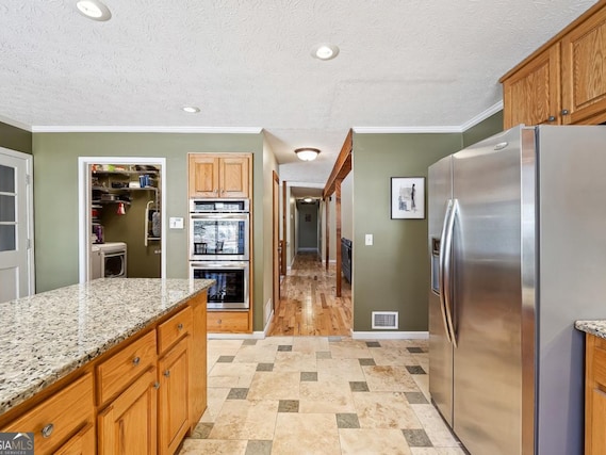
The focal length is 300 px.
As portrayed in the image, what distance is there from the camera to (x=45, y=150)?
3.39 metres

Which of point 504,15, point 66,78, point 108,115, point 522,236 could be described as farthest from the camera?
point 108,115

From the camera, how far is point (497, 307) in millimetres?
1360

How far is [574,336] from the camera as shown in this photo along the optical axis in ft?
4.05

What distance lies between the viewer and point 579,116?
153cm

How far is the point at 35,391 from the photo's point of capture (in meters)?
0.73

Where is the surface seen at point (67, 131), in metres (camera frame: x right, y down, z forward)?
(-2.64, -1.07, 3.38)

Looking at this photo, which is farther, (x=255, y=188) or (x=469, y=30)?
(x=255, y=188)

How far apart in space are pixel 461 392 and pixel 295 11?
7.26ft

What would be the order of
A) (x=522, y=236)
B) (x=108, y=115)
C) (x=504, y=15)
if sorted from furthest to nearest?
1. (x=108, y=115)
2. (x=504, y=15)
3. (x=522, y=236)

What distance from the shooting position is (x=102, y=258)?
4.50m

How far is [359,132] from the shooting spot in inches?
130

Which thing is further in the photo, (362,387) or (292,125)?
(292,125)

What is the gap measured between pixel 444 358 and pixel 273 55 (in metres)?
2.18

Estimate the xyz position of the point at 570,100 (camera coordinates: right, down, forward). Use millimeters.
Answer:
(1431, -677, 1574)

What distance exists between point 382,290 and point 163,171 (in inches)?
110

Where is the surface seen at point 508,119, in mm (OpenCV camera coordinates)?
(1434, -749, 2057)

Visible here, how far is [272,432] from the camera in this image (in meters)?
1.85

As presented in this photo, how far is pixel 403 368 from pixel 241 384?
1416 millimetres

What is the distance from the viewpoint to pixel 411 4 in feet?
4.69

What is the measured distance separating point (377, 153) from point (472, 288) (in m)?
2.13

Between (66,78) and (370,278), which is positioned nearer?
(66,78)

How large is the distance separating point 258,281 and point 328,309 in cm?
158
